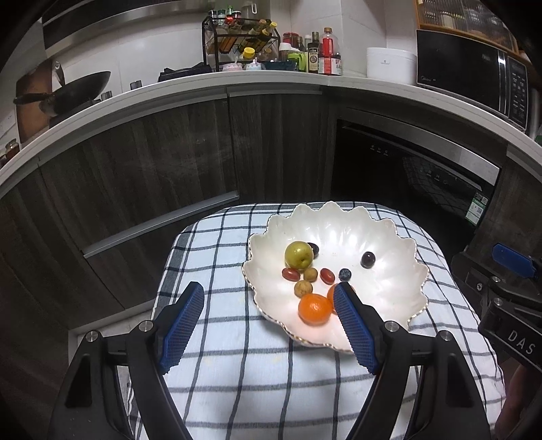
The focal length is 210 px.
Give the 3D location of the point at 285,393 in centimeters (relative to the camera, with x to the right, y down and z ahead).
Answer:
(2.1, 20.0, 19.7)

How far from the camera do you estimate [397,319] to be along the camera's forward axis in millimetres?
231

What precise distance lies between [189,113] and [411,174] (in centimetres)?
66.4

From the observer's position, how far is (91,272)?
52.3cm

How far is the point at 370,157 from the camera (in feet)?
2.040

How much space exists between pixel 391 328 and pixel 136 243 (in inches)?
27.68

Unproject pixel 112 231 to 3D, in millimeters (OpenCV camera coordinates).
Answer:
(-487, 3, 517)

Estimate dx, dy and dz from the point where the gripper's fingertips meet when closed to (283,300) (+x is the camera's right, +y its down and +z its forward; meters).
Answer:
(0.022, 0.069, 0.168)

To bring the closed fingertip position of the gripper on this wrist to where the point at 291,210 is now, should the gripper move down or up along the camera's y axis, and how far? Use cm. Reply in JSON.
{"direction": "up", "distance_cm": 8.2}

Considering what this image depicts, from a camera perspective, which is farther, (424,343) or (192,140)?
(192,140)

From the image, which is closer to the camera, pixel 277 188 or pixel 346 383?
pixel 346 383

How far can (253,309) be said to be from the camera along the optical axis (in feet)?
0.979

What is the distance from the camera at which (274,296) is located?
29.6cm

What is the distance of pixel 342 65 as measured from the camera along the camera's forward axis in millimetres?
644

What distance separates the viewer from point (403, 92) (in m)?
0.382

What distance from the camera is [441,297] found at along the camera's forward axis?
0.875 ft

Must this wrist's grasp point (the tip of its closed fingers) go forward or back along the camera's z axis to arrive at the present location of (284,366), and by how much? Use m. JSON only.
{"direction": "forward", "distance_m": 0.097}

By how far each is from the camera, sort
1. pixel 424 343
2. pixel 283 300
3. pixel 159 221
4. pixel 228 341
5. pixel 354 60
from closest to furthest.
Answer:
1. pixel 424 343
2. pixel 228 341
3. pixel 283 300
4. pixel 159 221
5. pixel 354 60

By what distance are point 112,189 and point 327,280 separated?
0.584 meters

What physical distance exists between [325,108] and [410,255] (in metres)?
0.635

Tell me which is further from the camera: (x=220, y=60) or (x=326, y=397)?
(x=220, y=60)

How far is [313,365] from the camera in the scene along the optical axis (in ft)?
0.741

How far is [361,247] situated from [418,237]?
0.562 ft

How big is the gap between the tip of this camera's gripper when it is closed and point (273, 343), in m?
0.173

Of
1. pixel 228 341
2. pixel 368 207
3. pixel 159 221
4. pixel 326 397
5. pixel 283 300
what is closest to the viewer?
pixel 326 397

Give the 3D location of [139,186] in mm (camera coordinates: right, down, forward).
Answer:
(-368, -125, 504)

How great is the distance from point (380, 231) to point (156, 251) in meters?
0.663
